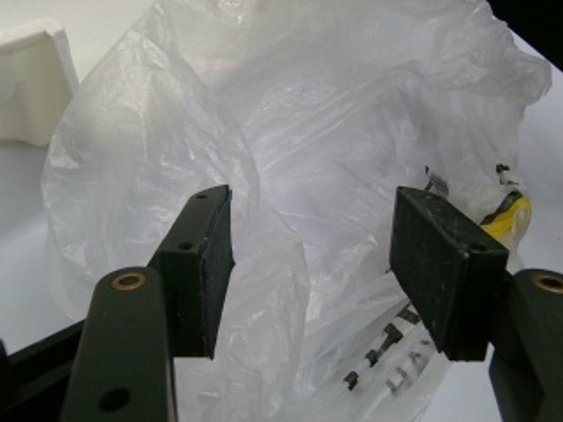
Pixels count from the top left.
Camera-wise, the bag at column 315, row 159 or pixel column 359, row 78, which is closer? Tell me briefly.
The bag at column 315, row 159, it seems.
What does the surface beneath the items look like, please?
A plain, whitish surface
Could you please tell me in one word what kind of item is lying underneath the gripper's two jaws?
Bag
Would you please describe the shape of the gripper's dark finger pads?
The finger pads are blocky and roughly rectangular.
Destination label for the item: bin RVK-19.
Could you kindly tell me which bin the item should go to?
The item should go to bin RVK-19.
